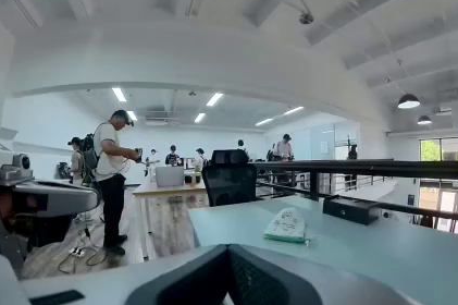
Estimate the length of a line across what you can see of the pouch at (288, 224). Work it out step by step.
Real size: about 13.7 cm
Opposite edges: (270, 222), (305, 227)
Size in the image = sqrt((305 - 270)^2 + (227 - 222)^2) = 35 px
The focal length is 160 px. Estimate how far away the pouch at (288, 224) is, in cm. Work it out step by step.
Depth = focal length * real size / size in the image = 160 * 13.7 / 35 = 62.6 cm
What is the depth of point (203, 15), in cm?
223.5
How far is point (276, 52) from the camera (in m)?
2.905
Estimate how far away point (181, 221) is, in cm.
280.3
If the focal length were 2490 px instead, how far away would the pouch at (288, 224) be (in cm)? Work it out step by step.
Depth = focal length * real size / size in the image = 2490 * 13.7 / 35 = 974.7 cm
